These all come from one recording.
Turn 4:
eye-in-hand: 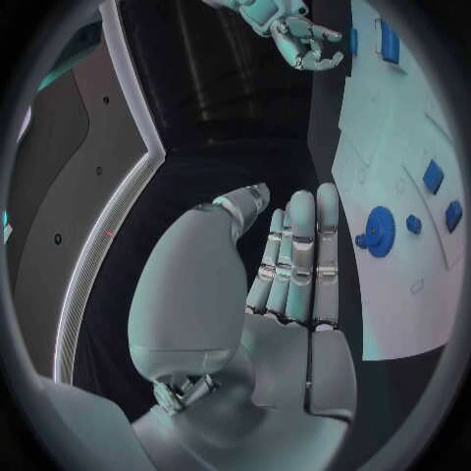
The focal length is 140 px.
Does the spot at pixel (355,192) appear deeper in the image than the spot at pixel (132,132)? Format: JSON {"estimate": false}
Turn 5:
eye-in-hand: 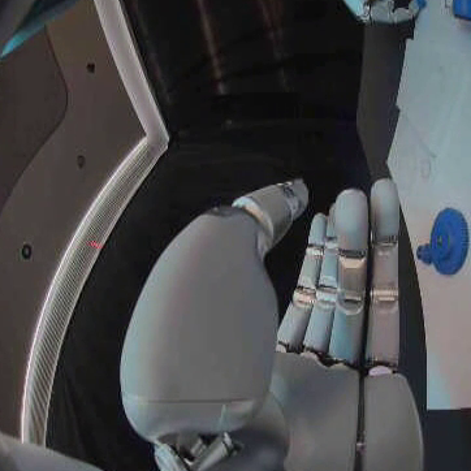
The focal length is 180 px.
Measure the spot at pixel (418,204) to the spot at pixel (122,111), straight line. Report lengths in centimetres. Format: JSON {"estimate_cm": 248.0}
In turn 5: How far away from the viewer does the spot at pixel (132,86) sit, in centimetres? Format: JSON {"estimate_cm": 169.3}
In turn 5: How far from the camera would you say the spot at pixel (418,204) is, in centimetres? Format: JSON {"estimate_cm": 16.8}
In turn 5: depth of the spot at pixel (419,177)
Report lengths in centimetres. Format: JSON {"estimate_cm": 16.3}
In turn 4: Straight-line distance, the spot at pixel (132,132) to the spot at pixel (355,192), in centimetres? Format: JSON {"estimate_cm": 248.1}
